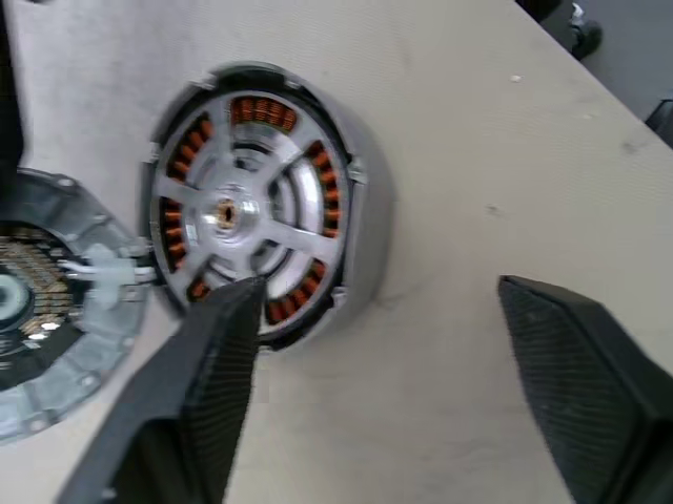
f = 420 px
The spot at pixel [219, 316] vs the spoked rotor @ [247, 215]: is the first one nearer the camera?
yes
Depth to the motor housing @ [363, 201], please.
0.110 meters
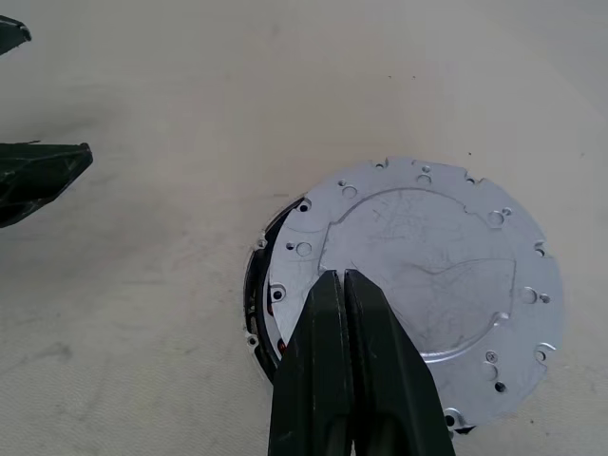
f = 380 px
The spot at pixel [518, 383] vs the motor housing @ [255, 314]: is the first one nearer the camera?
yes
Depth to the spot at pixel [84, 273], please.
0.146 meters
